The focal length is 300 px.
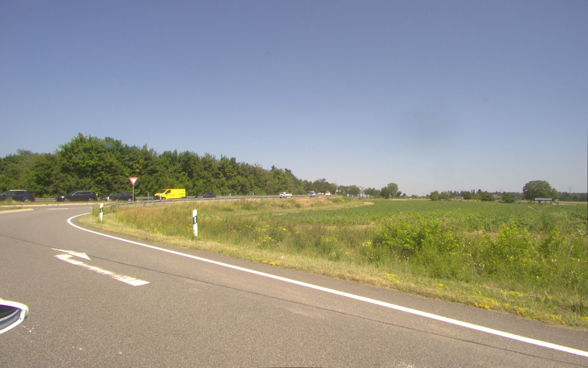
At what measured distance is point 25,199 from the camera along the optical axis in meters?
36.1

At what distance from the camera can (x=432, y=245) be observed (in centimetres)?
827

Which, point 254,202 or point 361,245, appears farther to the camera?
point 254,202

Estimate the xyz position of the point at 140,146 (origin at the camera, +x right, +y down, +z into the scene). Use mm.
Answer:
(-29415, -7882, 57435)

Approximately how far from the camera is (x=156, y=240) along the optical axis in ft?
32.1

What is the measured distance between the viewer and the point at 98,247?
328 inches

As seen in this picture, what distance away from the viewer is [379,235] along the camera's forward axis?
31.4 feet

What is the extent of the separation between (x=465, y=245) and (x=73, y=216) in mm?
22608

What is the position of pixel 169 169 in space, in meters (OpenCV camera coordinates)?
(-25.15, -3.84, 60.46)

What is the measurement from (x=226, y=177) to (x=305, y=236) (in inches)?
2537

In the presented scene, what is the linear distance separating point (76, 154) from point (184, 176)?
735 inches

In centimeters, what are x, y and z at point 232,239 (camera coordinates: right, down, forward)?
(-237, 182, 1148)

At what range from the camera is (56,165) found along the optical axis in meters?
47.5

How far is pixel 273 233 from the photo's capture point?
1087cm

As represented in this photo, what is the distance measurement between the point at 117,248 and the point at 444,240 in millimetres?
9326

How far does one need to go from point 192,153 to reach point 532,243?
66.4 meters

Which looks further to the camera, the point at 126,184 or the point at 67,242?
the point at 126,184

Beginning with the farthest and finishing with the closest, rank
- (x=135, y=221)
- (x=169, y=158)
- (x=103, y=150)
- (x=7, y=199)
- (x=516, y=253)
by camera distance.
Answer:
(x=169, y=158), (x=103, y=150), (x=7, y=199), (x=135, y=221), (x=516, y=253)

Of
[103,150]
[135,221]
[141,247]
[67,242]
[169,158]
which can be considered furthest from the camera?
[169,158]

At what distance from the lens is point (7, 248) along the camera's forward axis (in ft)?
26.3

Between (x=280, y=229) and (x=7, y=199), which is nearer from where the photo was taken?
(x=280, y=229)

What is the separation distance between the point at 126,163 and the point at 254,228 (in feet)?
165

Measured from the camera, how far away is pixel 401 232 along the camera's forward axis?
8.66 metres
